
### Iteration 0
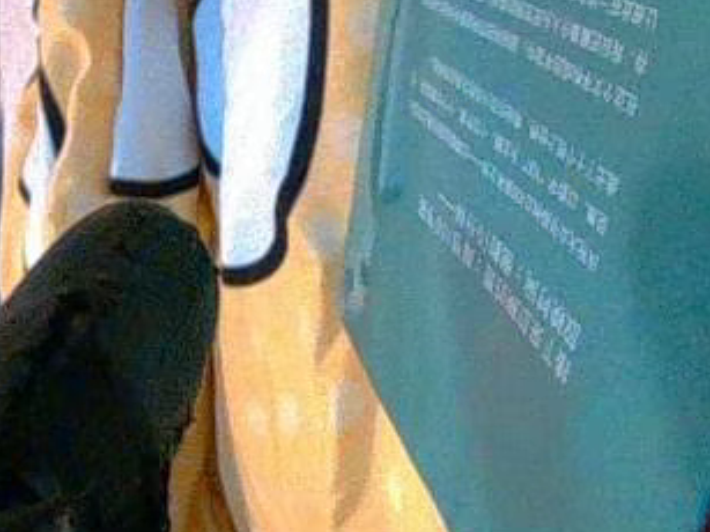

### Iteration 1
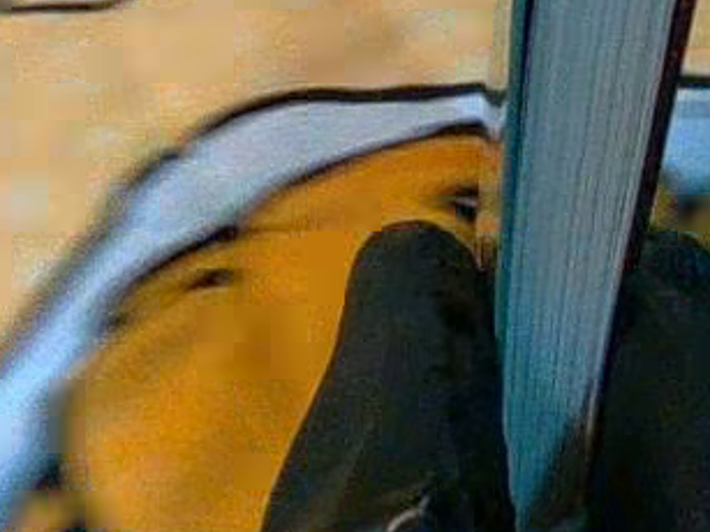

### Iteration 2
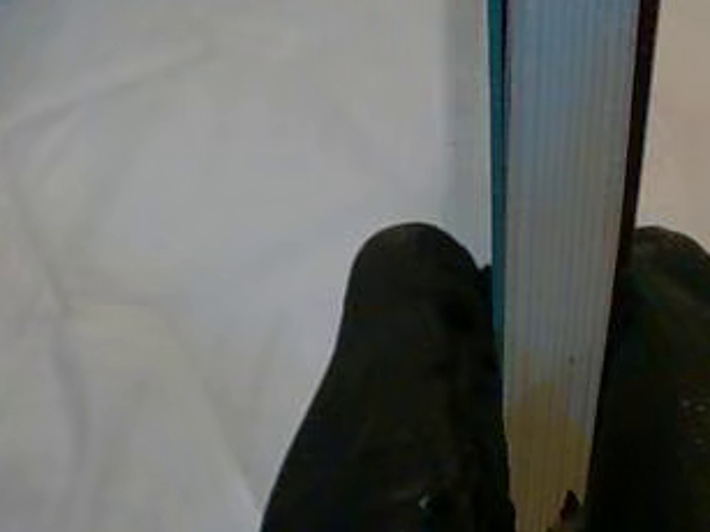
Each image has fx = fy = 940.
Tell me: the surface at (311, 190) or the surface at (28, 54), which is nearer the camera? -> The surface at (311, 190).
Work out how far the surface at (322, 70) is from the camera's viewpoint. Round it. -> 37 cm.
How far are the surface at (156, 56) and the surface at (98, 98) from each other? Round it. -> 3 cm.
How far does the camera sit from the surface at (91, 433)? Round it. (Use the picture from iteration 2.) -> 28 cm.
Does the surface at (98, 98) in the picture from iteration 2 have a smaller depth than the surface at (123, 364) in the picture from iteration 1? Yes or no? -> No.
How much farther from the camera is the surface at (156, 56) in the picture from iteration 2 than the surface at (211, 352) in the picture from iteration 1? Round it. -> 17 cm.
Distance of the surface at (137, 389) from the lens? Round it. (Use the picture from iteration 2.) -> 29 cm.
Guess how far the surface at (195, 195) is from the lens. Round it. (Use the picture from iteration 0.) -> 32 cm.
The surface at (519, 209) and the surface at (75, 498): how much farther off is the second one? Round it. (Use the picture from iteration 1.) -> 14 cm.
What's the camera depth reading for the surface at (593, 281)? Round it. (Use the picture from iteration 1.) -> 7 cm.
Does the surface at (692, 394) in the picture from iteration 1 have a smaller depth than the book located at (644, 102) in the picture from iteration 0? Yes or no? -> Yes.
